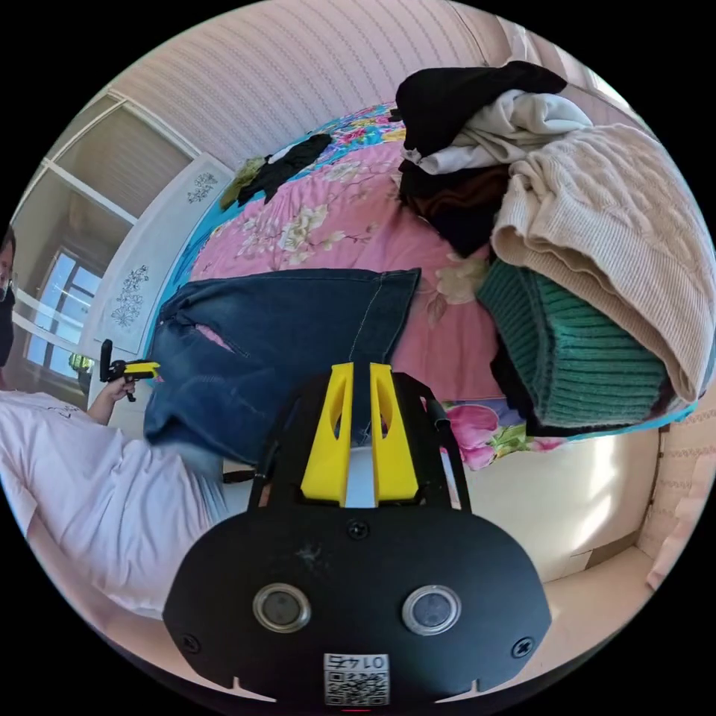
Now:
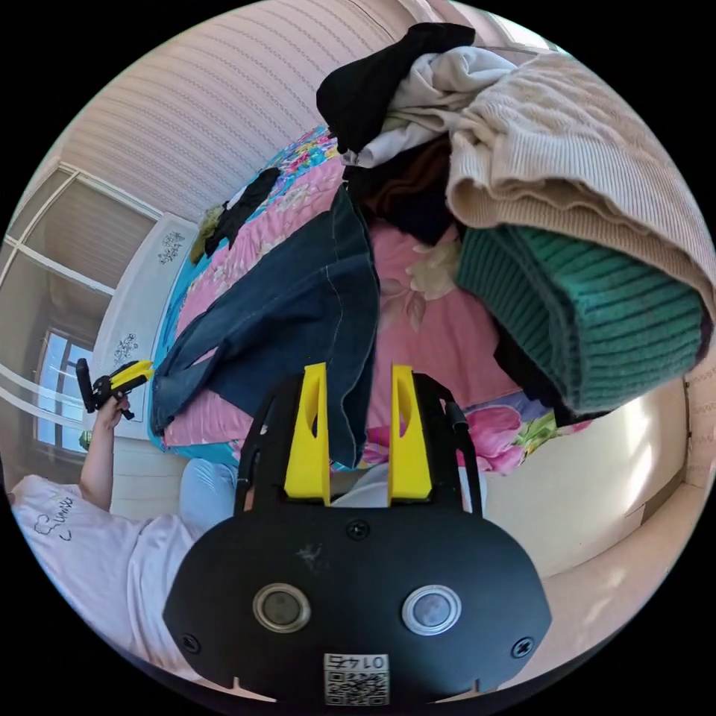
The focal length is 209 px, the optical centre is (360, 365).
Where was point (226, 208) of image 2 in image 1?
[267, 162]
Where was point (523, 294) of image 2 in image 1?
[526, 322]
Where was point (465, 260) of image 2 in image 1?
[488, 280]
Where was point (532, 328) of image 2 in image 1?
[526, 350]
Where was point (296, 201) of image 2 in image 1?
[345, 176]
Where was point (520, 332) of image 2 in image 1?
[515, 350]
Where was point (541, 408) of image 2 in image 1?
[517, 417]
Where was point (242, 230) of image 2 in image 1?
[282, 188]
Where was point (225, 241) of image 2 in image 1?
[262, 194]
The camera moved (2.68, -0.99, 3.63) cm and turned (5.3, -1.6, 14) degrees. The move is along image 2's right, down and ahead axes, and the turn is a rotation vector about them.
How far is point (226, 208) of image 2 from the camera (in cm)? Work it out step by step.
Match in image 1: (267, 162)
Lens distortion: too large to triangulate
Estimated depth ≈ 97.3 cm
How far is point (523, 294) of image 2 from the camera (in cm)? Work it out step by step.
Match in image 1: (526, 322)
Lens distortion: too large to triangulate
Estimated depth ≈ 13.3 cm
